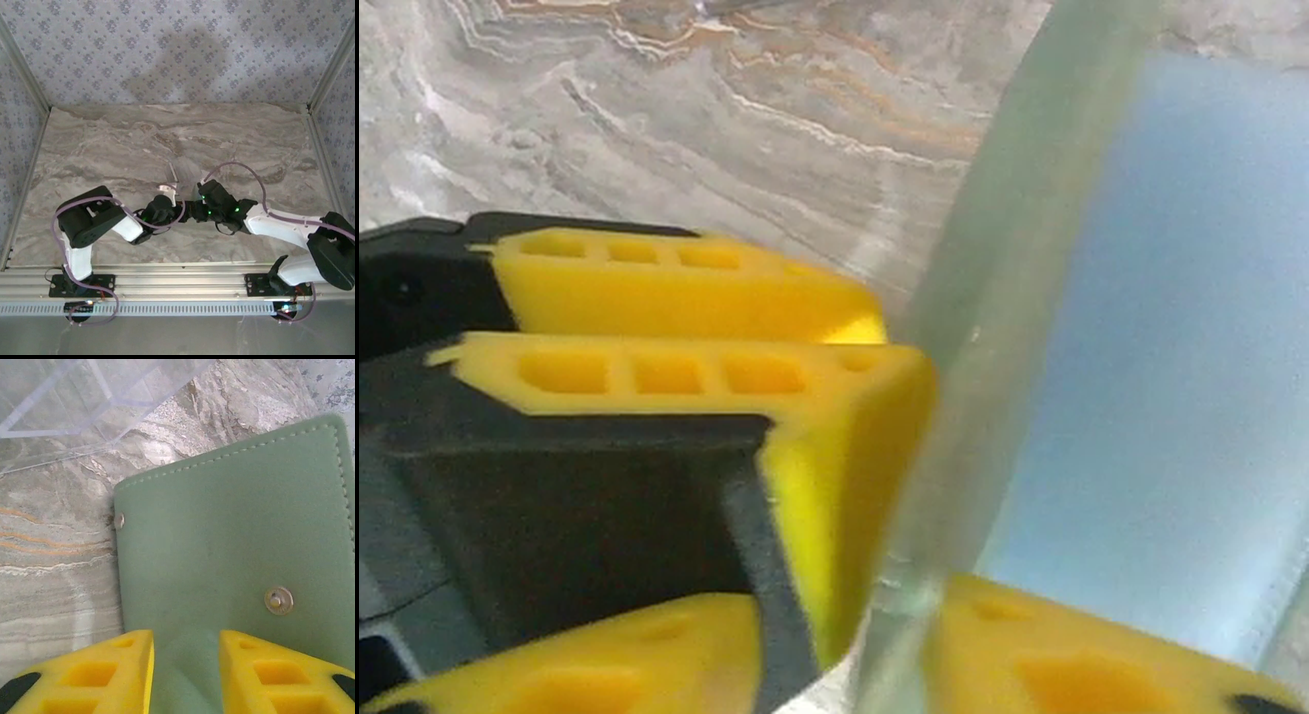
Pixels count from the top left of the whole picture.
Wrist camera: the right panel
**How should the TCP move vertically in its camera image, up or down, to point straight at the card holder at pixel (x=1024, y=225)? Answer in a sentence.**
From the wrist cam's viewpoint, getting the tool on the card holder at pixel (x=1024, y=225) means going up.

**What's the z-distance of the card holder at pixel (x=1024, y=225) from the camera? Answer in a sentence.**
From the viewpoint of this photo, the card holder at pixel (x=1024, y=225) is 139 millimetres away.

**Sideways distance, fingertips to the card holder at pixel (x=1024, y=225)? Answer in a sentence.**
Taken left-right from the claw, the card holder at pixel (x=1024, y=225) is located 35 millimetres right.

